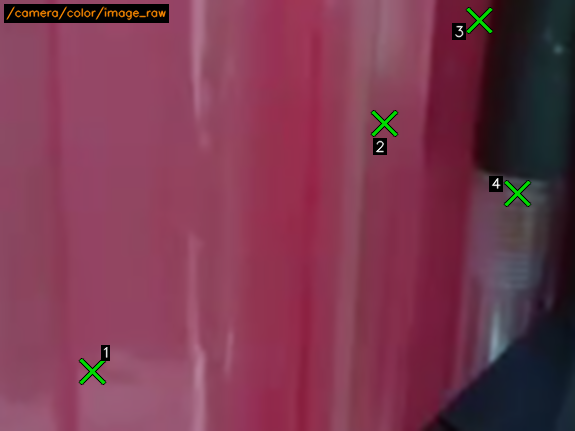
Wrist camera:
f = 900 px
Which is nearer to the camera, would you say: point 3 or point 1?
point 3
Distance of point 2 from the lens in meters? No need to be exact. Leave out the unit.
0.11
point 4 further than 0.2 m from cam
No.
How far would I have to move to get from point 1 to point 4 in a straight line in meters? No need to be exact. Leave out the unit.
0.07
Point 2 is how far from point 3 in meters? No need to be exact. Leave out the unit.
0.02
